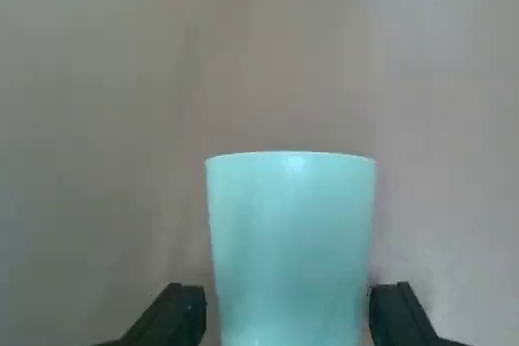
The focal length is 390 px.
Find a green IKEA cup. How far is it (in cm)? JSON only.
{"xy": [290, 212], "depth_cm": 13.7}
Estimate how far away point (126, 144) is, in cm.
21.5
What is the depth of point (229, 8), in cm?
23.3
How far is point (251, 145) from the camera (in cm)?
21.1
